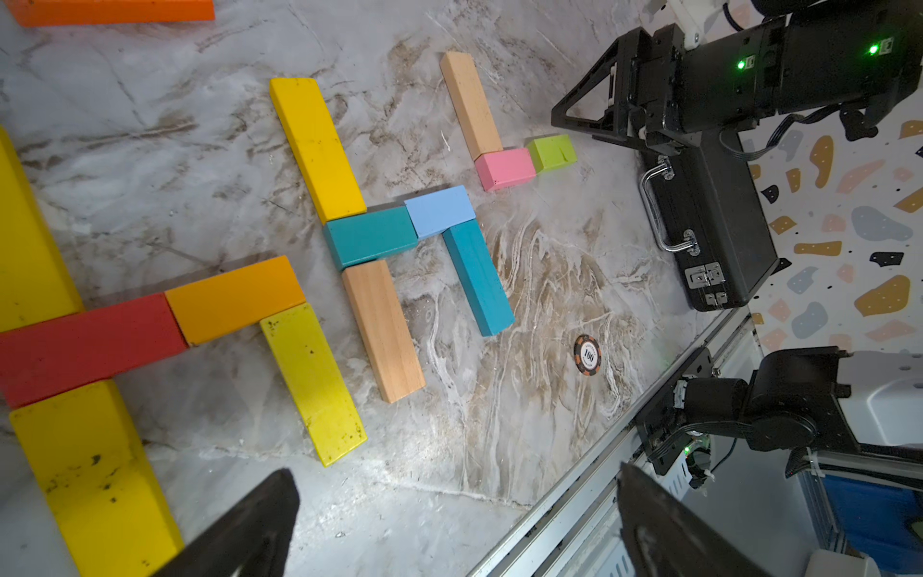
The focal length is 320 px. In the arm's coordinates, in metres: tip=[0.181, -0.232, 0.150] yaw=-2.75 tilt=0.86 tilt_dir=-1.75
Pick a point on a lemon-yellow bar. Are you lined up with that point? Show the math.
Lemon-yellow bar: pixel (314, 382)
Spot straight below the gripper: (346, 430)
Error right in the image ≈ -0.021 m
Error up in the image ≈ 0.027 m
Image right, in the arm's axes = (cos(yaw), sin(yaw)) = (cos(-2.75), sin(-2.75)) = (-0.924, -0.382)
Image up, in the arm's axes = (-sin(yaw), cos(yaw)) = (0.382, -0.924)
Move = error right · image right + error up · image up = -0.021 · (-0.924, -0.382) + 0.027 · (0.382, -0.924) = (0.030, -0.017) m
New position = tip + move = (0.181, -0.232) + (0.030, -0.017) = (0.211, -0.249) m
Length of the move = √(0.030² + (-0.017)²) = 0.034 m
Lined up (within 0.02 m)? 0.034 ≥ 0.02, so no
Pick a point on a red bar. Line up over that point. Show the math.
Red bar: pixel (85, 344)
Spot straight below the gripper: (346, 430)
Error right in the image ≈ -0.119 m
Error up in the image ≈ 0.044 m
Image right, in the arm's axes = (cos(yaw), sin(yaw)) = (cos(-2.75), sin(-2.75)) = (-0.924, -0.382)
Image up, in the arm's axes = (-sin(yaw), cos(yaw)) = (0.382, -0.924)
Move = error right · image right + error up · image up = -0.119 · (-0.924, -0.382) + 0.044 · (0.382, -0.924) = (0.127, 0.005) m
New position = tip + move = (0.181, -0.232) + (0.127, 0.005) = (0.308, -0.227) m
Length of the move = √(0.127² + 0.005²) = 0.127 m
Lined up to begin with (within 0.02 m)? 0.127 ≥ 0.02, so no
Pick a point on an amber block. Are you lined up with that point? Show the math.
Amber block: pixel (235, 297)
Spot straight below the gripper: (346, 430)
Error right in the image ≈ -0.065 m
Error up in the image ≈ 0.070 m
Image right, in the arm's axes = (cos(yaw), sin(yaw)) = (cos(-2.75), sin(-2.75)) = (-0.924, -0.382)
Image up, in the arm's axes = (-sin(yaw), cos(yaw)) = (0.382, -0.924)
Move = error right · image right + error up · image up = -0.065 · (-0.924, -0.382) + 0.070 · (0.382, -0.924) = (0.087, -0.040) m
New position = tip + move = (0.181, -0.232) + (0.087, -0.040) = (0.268, -0.272) m
Length of the move = √(0.087² + (-0.040)²) = 0.096 m
Lined up (within 0.02 m)? 0.096 ≥ 0.02, so no
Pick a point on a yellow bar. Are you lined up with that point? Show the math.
Yellow bar: pixel (318, 147)
Spot straight below the gripper: (346, 430)
Error right in the image ≈ -0.032 m
Error up in the image ≈ 0.169 m
Image right, in the arm's axes = (cos(yaw), sin(yaw)) = (cos(-2.75), sin(-2.75)) = (-0.924, -0.382)
Image up, in the arm's axes = (-sin(yaw), cos(yaw)) = (0.382, -0.924)
Move = error right · image right + error up · image up = -0.032 · (-0.924, -0.382) + 0.169 · (0.382, -0.924) = (0.094, -0.144) m
New position = tip + move = (0.181, -0.232) + (0.094, -0.144) = (0.275, -0.376) m
Length of the move = √(0.094² + (-0.144)²) = 0.172 m
Lined up (within 0.02 m)? 0.172 ≥ 0.02, so no
